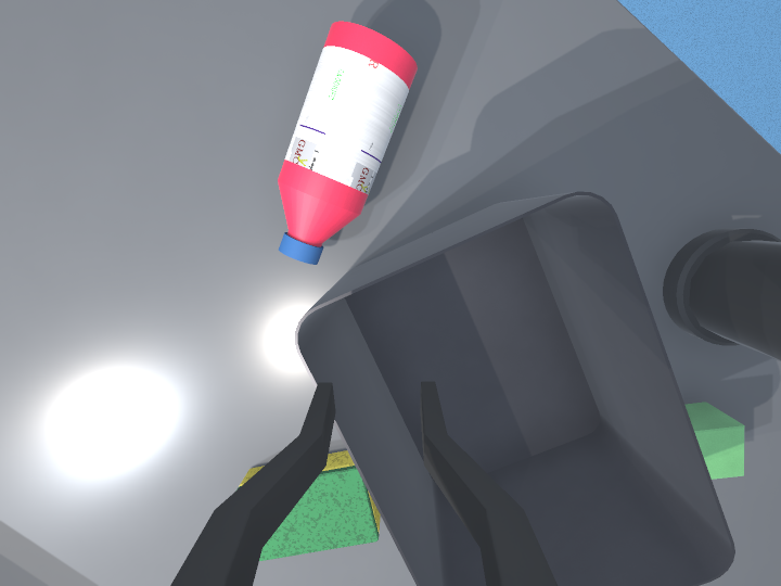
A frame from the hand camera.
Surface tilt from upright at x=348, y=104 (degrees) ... 85
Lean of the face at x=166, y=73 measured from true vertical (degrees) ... 90
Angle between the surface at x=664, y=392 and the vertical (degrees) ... 0
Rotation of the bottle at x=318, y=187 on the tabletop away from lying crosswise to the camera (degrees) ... 68
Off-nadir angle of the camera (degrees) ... 11
